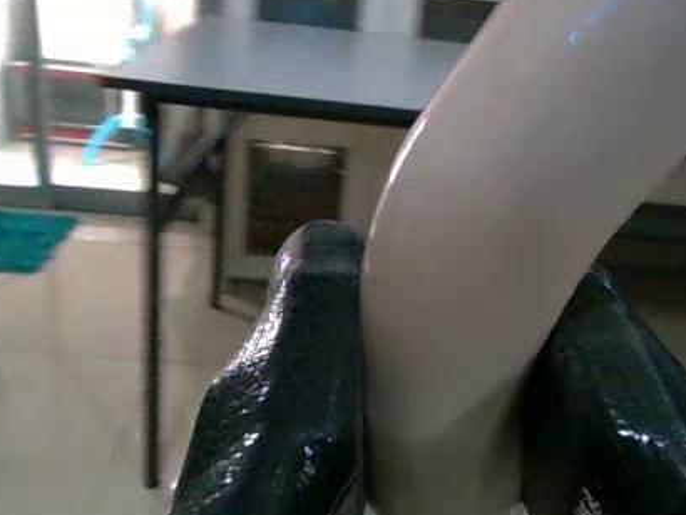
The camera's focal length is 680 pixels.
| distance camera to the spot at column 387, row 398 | 7.0 cm |
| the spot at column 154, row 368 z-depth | 96.5 cm |
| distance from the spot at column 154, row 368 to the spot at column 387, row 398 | 94.3 cm |
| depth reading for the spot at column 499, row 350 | 6.7 cm |
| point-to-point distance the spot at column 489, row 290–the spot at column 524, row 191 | 1.0 cm |
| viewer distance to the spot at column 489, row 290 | 6.4 cm |
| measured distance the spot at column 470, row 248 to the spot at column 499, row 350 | 1.1 cm |
